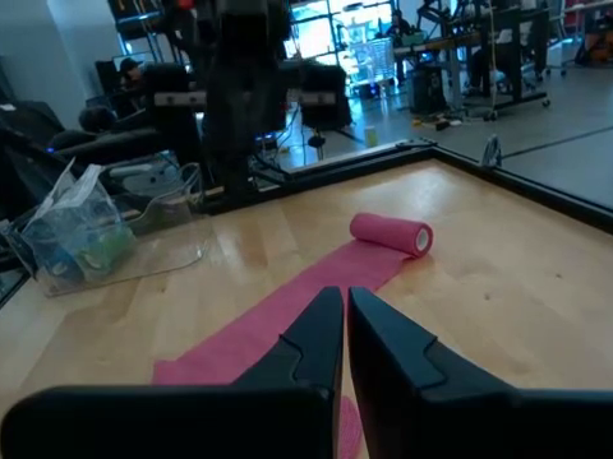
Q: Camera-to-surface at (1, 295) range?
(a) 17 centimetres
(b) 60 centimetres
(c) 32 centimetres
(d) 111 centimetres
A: b
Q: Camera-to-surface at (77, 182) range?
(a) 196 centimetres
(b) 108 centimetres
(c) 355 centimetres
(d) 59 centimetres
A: d
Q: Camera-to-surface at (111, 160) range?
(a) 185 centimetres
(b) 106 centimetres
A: b
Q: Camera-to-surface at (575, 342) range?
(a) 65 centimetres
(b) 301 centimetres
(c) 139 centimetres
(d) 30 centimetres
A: d
